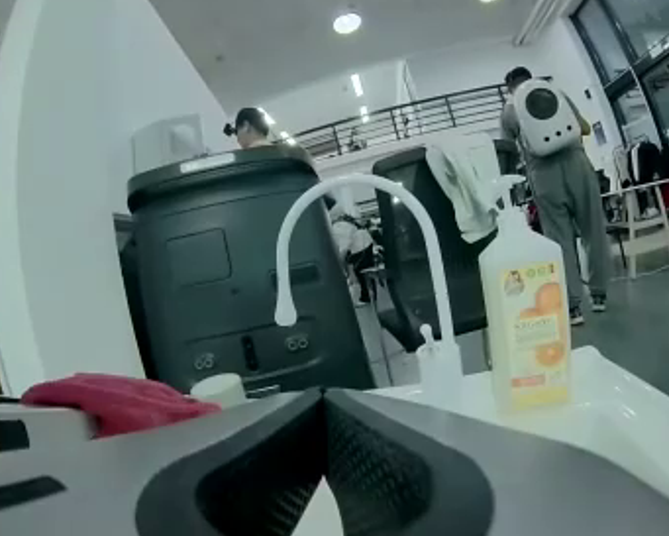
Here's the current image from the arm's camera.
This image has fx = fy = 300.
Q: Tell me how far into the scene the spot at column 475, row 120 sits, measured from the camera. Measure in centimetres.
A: About 518.8 cm.
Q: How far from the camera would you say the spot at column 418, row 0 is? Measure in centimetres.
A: About 416.6 cm.
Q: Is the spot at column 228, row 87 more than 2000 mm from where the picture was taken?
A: Yes.
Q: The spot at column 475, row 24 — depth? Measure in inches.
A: About 187.4 in.
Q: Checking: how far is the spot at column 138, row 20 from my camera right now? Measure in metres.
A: About 1.833 m.
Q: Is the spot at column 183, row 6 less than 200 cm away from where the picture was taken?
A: No.
